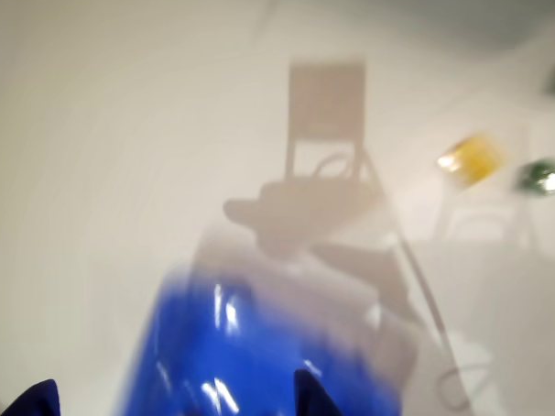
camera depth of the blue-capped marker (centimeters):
Not in this picture
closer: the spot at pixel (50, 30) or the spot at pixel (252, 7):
spot at pixel (252, 7)
